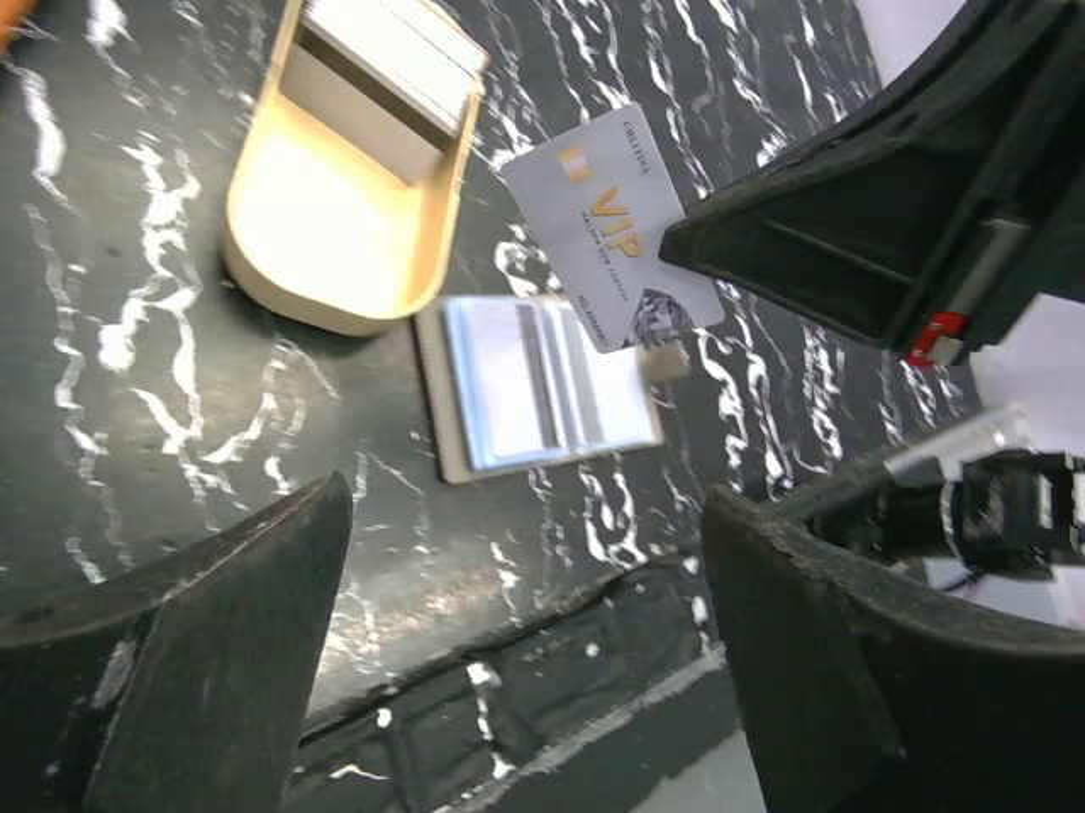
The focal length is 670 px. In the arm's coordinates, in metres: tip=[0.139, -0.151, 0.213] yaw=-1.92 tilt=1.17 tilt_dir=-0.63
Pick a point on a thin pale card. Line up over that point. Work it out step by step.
Thin pale card: at (594, 190)
Where the gripper would land: (297, 526)
Error right in the image ~ 0.047 m
Error up in the image ~ 0.108 m
Image right, in the arm's axes = (cos(yaw), sin(yaw)) = (cos(-1.92), sin(-1.92)) = (-0.342, -0.940)
Image up, in the arm's axes = (-sin(yaw), cos(yaw)) = (0.940, -0.342)
Move = error right * image right + error up * image up = 0.047 * (-0.342, -0.940) + 0.108 * (0.940, -0.342) = (0.085, -0.081) m
New position = tip + move = (0.139, -0.151) + (0.085, -0.081) = (0.224, -0.232) m
Distance to move = sqrt(0.085**2 + (-0.081)**2) = 0.117 m
Already lined up (within 0.02 m)? 0.117 >= 0.02, so no
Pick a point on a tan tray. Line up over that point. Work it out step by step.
Tan tray: at (336, 246)
Where the gripper would land: (297, 526)
Error right in the image ~ 0.007 m
Error up in the image ~ 0.145 m
Image right, in the arm's axes = (cos(yaw), sin(yaw)) = (cos(-1.92), sin(-1.92)) = (-0.342, -0.940)
Image up, in the arm's axes = (-sin(yaw), cos(yaw)) = (0.940, -0.342)
Move = error right * image right + error up * image up = 0.007 * (-0.342, -0.940) + 0.145 * (0.940, -0.342) = (0.134, -0.056) m
New position = tip + move = (0.139, -0.151) + (0.134, -0.056) = (0.273, -0.207) m
Distance to move = sqrt(0.134**2 + (-0.056)**2) = 0.145 m
Already lined up (within 0.02 m)? 0.145 >= 0.02, so no
